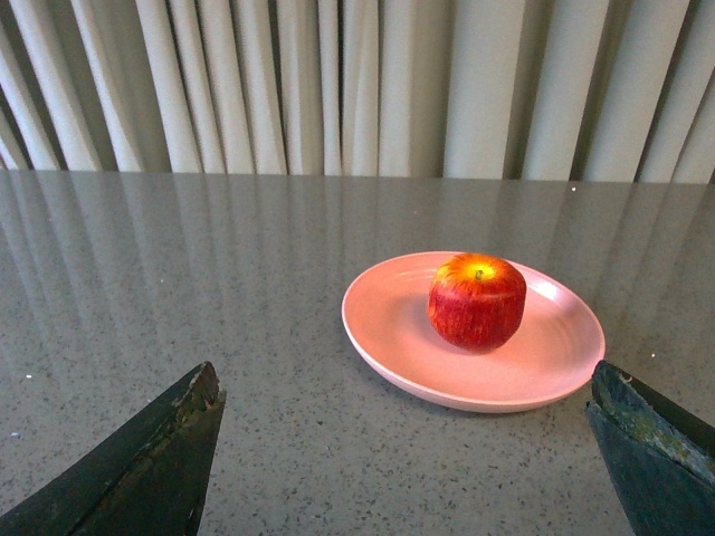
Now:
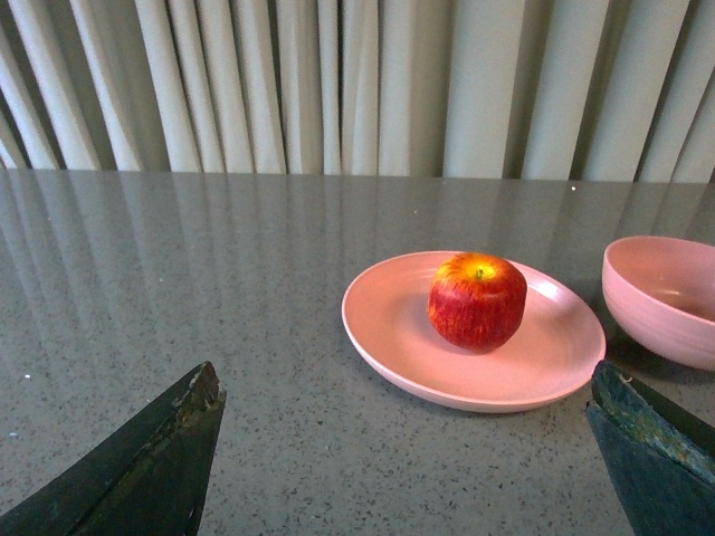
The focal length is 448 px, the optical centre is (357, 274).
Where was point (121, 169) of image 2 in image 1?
[122, 170]
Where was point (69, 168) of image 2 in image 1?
[71, 168]
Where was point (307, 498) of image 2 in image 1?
[307, 498]
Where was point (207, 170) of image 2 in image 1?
[207, 171]
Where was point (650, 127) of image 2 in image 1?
[650, 128]
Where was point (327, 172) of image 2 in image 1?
[328, 173]
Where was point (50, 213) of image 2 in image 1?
[51, 214]
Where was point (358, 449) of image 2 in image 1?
[357, 449]
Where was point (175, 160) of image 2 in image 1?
[176, 161]
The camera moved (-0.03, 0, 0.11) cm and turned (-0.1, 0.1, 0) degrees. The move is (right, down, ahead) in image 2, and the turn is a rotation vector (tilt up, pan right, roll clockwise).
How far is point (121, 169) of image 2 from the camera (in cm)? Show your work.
In image 1: (122, 170)
Lens distortion: small
Corrected for the turn = (122, 170) rotated by (0.1, -0.1, 0) degrees = (121, 169)
Shift in x = 121 - 121 = 0 px, too small to triangulate
Depth by eye ≈ 76.4 cm
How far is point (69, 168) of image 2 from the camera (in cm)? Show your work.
In image 1: (71, 168)
Lens distortion: small
Corrected for the turn = (71, 168) rotated by (0.1, -0.1, 0) degrees = (70, 167)
Shift in x = 70 - 69 = 1 px, too small to triangulate
Depth by eye ≈ 76.6 cm
